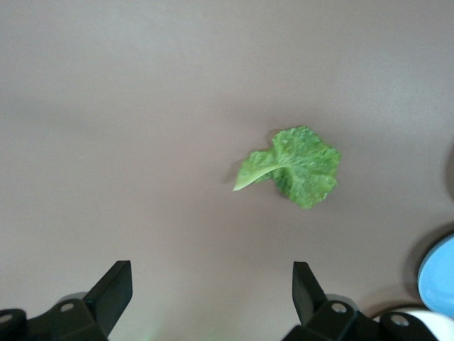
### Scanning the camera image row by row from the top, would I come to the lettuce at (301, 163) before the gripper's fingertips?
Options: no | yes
yes

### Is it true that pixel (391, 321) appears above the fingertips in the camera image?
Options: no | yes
no

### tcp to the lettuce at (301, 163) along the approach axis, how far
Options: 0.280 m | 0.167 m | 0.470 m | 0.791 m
0.280 m

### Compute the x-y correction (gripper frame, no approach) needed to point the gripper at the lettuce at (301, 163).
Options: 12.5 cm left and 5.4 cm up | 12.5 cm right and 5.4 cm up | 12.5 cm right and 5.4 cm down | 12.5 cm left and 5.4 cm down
12.5 cm right and 5.4 cm up

